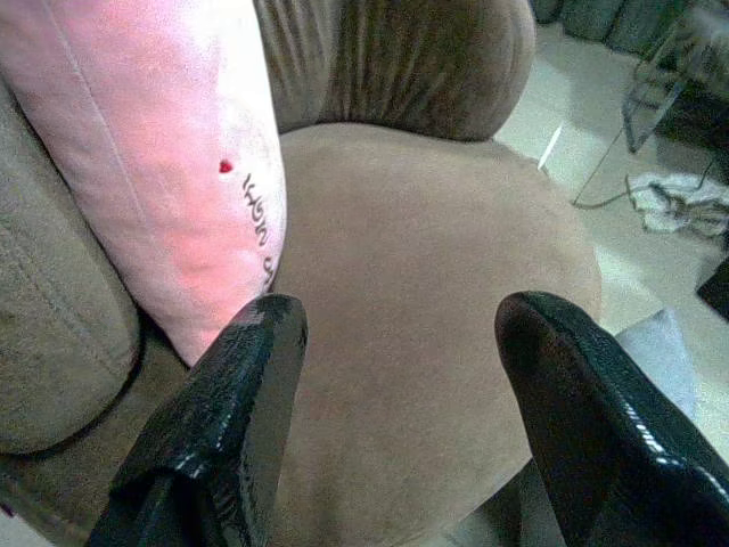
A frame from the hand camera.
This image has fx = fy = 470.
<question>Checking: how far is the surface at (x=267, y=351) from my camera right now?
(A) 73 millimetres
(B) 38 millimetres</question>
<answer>A</answer>
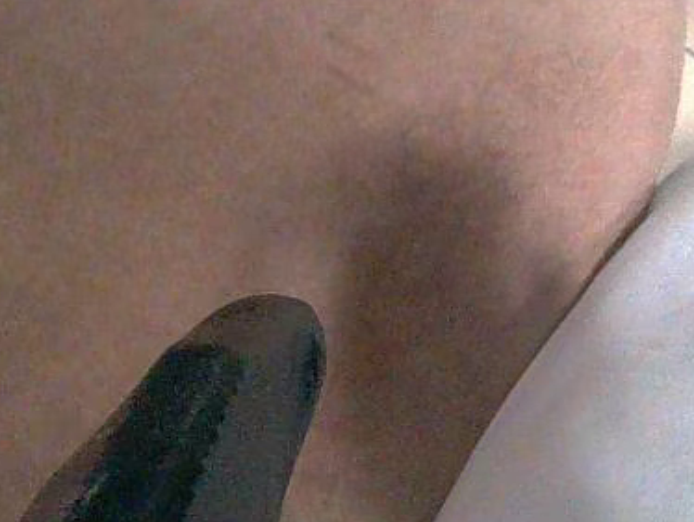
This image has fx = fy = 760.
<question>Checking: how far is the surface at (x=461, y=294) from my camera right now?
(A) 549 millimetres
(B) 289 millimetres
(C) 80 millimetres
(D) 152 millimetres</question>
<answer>B</answer>
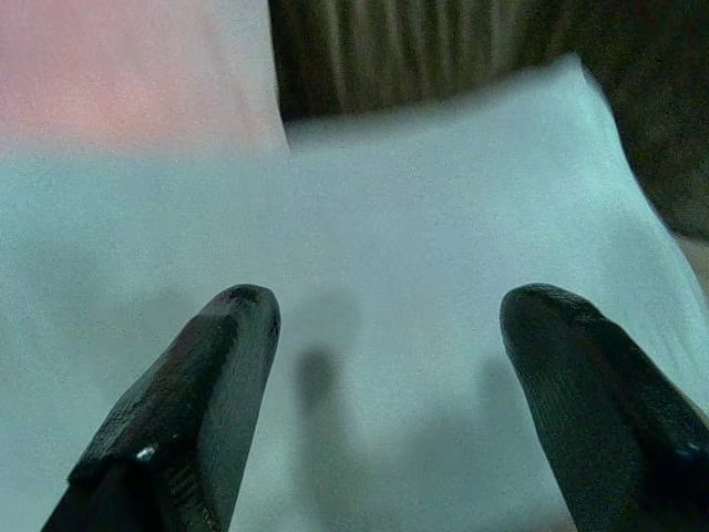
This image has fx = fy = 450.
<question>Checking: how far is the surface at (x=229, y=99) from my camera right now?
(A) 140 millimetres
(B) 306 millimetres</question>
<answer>B</answer>
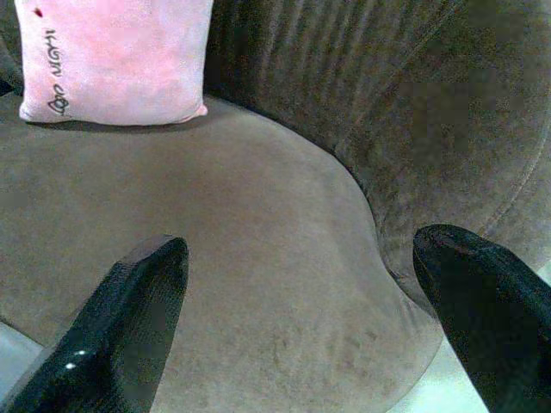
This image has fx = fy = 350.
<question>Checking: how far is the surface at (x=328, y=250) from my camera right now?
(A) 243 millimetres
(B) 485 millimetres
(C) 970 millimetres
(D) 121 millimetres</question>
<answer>B</answer>
